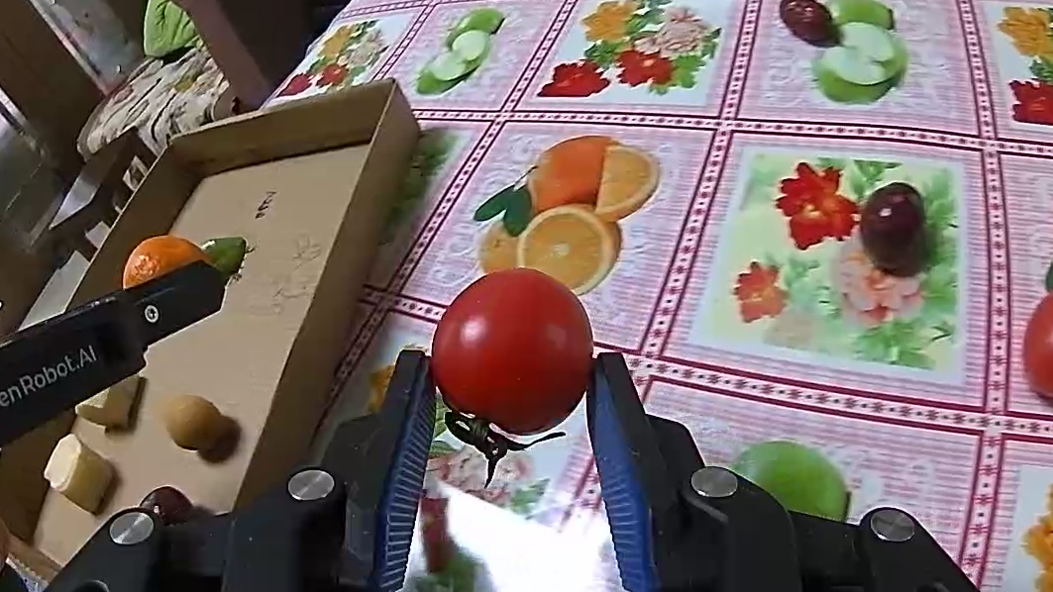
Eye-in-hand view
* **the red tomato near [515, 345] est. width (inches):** 1.2
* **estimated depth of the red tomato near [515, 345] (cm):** 10.6
